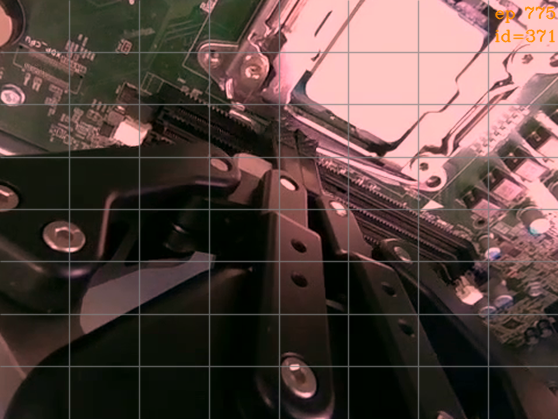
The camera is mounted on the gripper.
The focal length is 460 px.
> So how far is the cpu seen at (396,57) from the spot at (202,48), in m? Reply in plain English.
Measured in 3D, the distance from the cpu seen at (396,57) to the spot at (202,48) is 0.059 m.
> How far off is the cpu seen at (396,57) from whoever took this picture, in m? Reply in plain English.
In camera coordinates, the cpu seen at (396,57) has a depth of 0.138 m.
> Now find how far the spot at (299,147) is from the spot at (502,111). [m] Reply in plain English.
distance from the spot at (502,111) to the spot at (299,147) is roughly 0.071 m
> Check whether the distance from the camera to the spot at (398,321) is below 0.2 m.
Yes
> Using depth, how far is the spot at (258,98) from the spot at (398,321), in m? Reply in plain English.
The straight-line distance between the spot at (258,98) and the spot at (398,321) is 0.088 m.
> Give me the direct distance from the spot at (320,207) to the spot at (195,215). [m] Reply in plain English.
As the crow flies, the spot at (320,207) to the spot at (195,215) is 0.035 m.
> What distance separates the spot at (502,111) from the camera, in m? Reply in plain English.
The scene depth at the spot at (502,111) is 0.158 m.
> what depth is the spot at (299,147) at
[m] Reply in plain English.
In camera coordinates, the spot at (299,147) has a depth of 0.148 m.
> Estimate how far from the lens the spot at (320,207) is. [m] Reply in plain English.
Looking through the camera, the spot at (320,207) is about 0.123 m away.
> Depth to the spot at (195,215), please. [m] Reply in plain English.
The camera is separated from the spot at (195,215) by 0.105 m.
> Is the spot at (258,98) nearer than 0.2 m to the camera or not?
Yes
